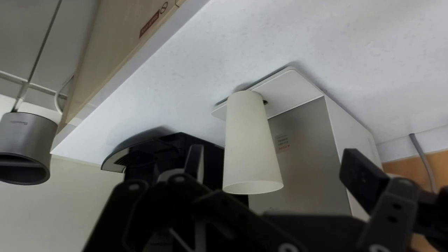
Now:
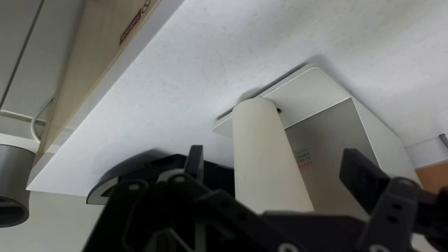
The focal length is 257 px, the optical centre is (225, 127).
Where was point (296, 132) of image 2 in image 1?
[278, 121]
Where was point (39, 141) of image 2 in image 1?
[61, 113]
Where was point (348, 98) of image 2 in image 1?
[321, 96]
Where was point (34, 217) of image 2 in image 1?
[54, 178]
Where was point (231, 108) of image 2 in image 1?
[227, 97]
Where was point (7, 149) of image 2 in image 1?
[33, 117]
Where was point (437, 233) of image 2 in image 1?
on the gripper
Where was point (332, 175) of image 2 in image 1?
[302, 157]
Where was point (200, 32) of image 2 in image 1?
[205, 37]
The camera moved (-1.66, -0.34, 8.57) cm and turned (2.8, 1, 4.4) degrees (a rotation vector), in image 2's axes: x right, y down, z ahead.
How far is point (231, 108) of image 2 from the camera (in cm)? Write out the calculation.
Match in image 1: (227, 97)
Lens distortion: small
With the camera's turn undone = (227, 97) rotated by (-2.8, -1, -4.4) degrees = (221, 110)
Parallax in x = 221 - 231 = -10 px
Pixels from centre = 221 - 225 = -4 px
Depth = (focal length * move right - pixels from centre * move ahead) / parallax = (257 * (-1.66) - (-4) * 8.57) / (-10) = (-426.62 - (-34.28)) / (-10) = -392.34 / (-10) = 39.2 cm
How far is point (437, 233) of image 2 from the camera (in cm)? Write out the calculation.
Match in image 1: it moves with the camera, so can't triangulate
Depth ~ 11.3 cm
